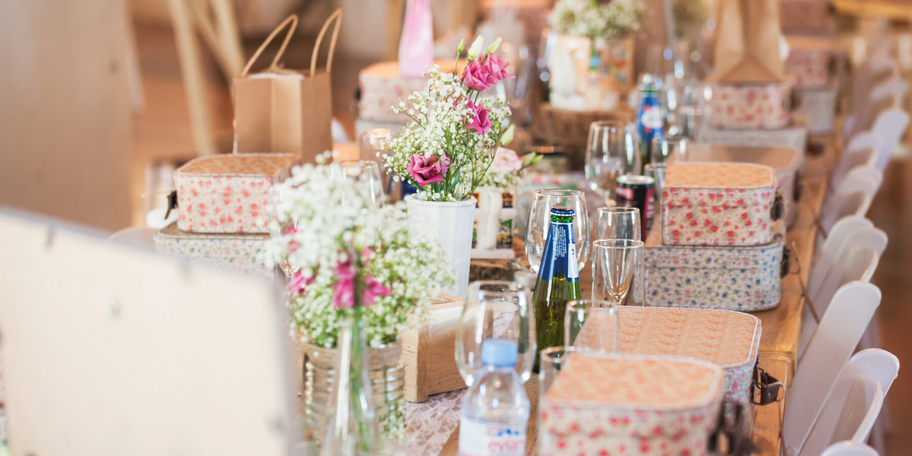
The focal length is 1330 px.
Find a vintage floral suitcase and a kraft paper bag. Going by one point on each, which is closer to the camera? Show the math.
Vintage floral suitcase: at (686, 340), depth ≈ 163.8 cm
Kraft paper bag: at (286, 102), depth ≈ 222.0 cm
Depths: 163.8 < 222.0
Closer to the camera: vintage floral suitcase
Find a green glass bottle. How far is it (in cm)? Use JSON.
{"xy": [556, 279], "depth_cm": 177.9}
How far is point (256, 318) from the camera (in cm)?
125.9
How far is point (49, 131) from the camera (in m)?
2.96
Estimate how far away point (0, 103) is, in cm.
281.3
